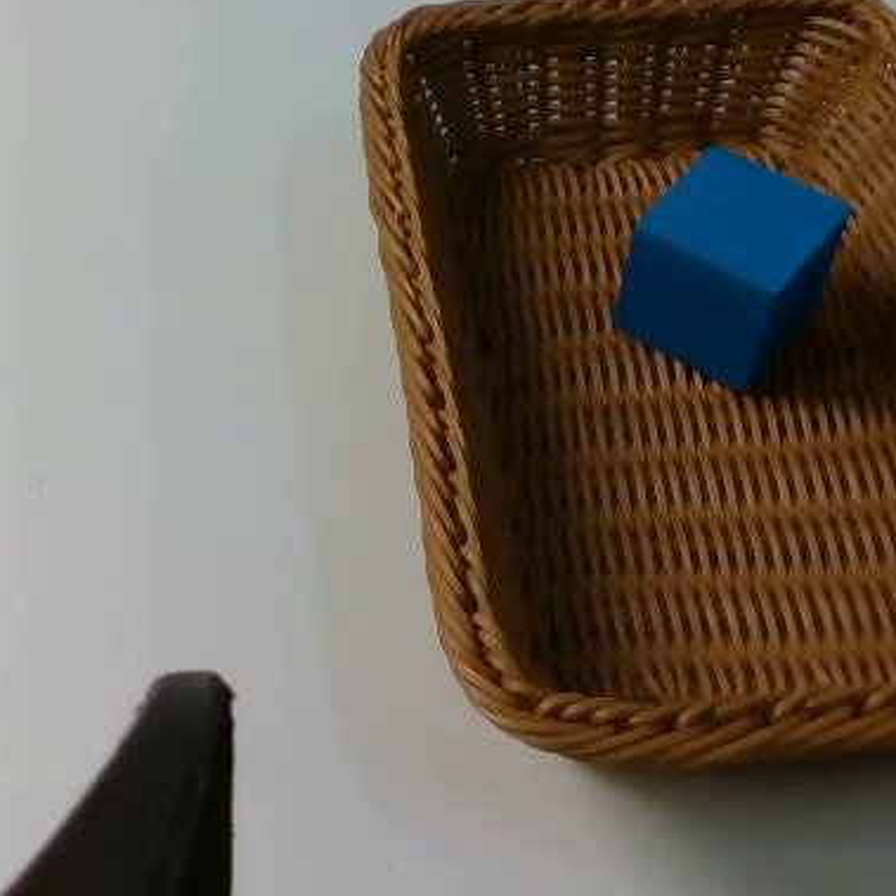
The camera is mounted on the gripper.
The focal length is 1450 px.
<question>Does the blue cube have a width larger than 6in? Return JSON.</question>
<answer>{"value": false}</answer>
<question>distance the blue cube @ (731,263) and the basket @ (424,403)
Report lengths in inches. Return JSON.</question>
<answer>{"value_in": 4}</answer>
